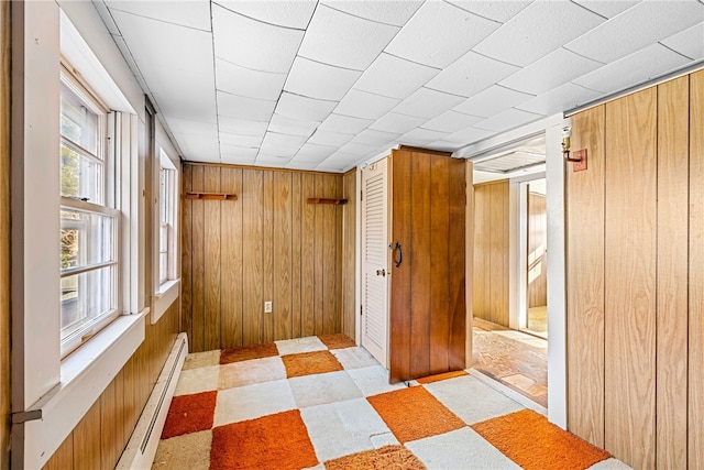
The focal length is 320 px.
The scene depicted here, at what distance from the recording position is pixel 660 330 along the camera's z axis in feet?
4.92

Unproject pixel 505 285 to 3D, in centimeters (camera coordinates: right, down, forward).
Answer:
(195, 64, 404)

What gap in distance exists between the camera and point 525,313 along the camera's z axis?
391 centimetres

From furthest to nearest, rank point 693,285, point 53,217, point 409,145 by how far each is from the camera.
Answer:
1. point 409,145
2. point 693,285
3. point 53,217

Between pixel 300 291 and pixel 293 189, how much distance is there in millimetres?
1141

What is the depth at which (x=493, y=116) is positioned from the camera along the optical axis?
6.44 feet

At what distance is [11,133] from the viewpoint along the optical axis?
0.71 metres

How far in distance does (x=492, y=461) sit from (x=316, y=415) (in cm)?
105

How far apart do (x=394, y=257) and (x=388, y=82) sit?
135 cm

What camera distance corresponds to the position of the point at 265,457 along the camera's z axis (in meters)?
1.68

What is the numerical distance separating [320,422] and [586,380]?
1582 mm

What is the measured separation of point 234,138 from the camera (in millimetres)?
2424

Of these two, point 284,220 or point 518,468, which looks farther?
point 284,220

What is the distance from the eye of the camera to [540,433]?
6.16 feet

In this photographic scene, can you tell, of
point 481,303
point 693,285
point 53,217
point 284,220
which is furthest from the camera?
point 481,303

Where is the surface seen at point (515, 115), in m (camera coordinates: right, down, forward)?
(1.00, -0.73, 1.94)

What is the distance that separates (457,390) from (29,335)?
245 centimetres

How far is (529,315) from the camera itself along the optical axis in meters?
4.56

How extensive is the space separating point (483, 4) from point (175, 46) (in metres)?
1.12

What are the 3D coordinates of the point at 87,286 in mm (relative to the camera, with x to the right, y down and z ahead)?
(-1072, 209, 1286)

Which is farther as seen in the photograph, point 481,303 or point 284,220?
point 481,303

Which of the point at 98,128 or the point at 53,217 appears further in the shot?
the point at 98,128

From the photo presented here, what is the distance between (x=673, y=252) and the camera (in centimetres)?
146
